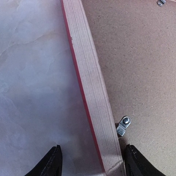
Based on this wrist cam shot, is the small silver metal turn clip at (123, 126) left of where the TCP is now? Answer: no
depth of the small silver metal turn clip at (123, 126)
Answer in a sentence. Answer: I'd estimate 4 inches.
